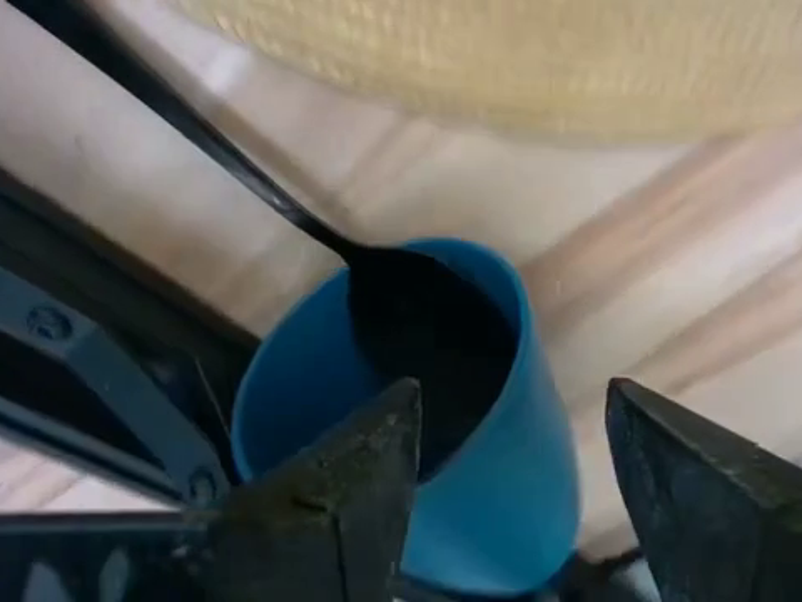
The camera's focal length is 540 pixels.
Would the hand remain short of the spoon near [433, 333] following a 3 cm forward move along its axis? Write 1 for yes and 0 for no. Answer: 1
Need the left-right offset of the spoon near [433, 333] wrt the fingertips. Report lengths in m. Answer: 0.020 m left, roughly.
